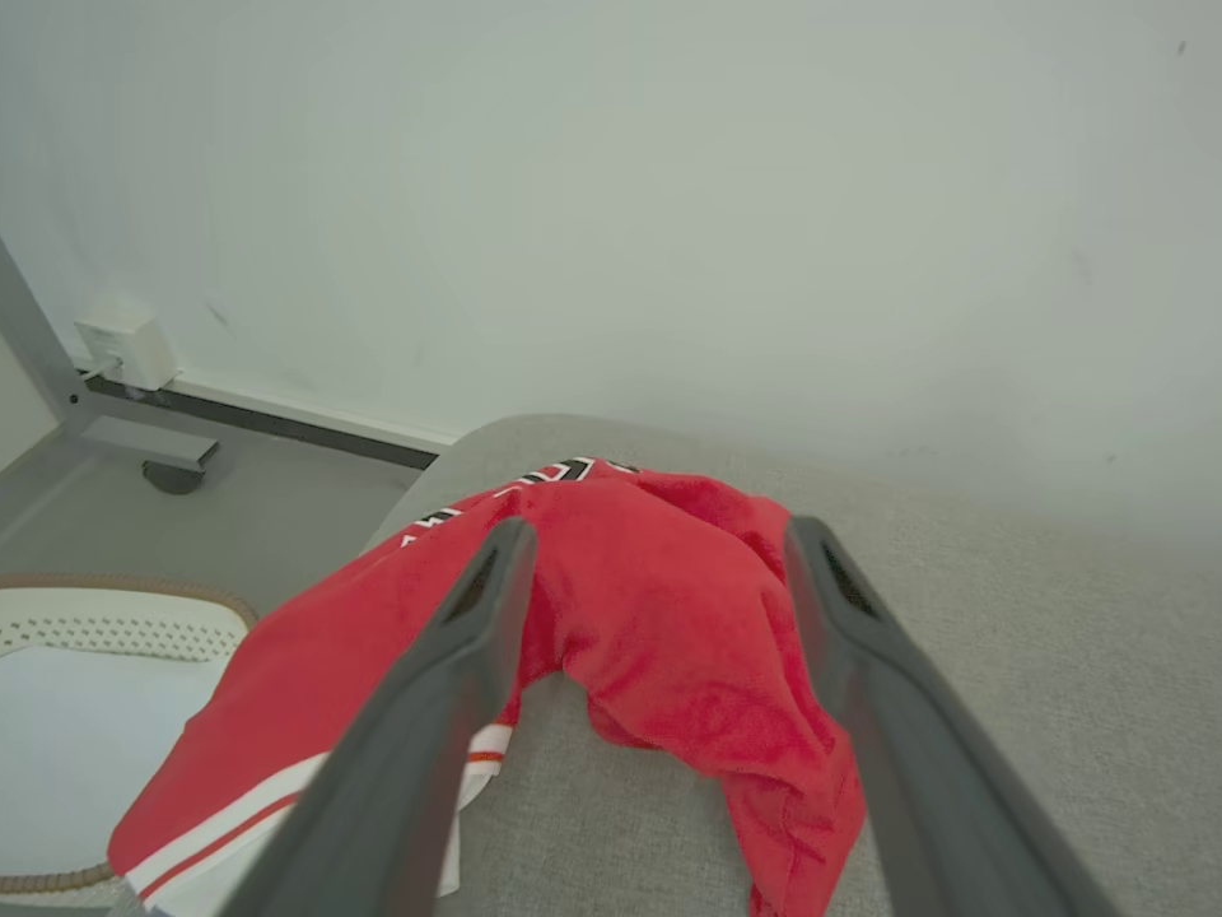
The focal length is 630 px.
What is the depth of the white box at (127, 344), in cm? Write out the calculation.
Real size ≈ 12.5 cm
Endpoints: (102, 298), (152, 390)
Apparent size = √((152 − 102)² + (390 − 298)²) = 105 px
Depth = focal length × real size / apparent size = 630 × 12.5 / 105 = 75.0 cm
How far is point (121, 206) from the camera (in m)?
0.663
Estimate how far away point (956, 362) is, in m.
0.583
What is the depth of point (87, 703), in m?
0.514
